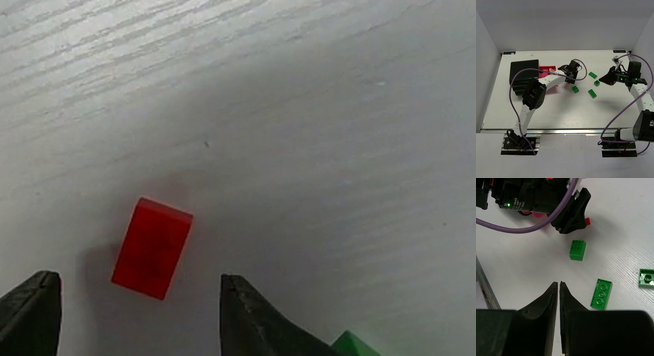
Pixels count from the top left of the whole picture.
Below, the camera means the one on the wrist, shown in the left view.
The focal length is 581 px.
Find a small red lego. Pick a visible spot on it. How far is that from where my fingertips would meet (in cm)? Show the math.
Where the fingertips would meet: at (137, 287), depth ≈ 14.9 cm
Small red lego: at (153, 247), depth ≈ 15.9 cm
Forward = object depth − fingertip depth = 15.9 − 14.9 = 1.0 cm
Right of the fingertips ≈ 0.4 cm
Down from the fingertips ≈ -1.0 cm
Distance = √(forward² + right² + down²) = √(1.0² + 0.4² + (-1.0)²) = 1.5 cm
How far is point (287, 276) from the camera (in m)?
0.17
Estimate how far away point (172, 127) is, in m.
0.16
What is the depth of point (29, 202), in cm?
16.7
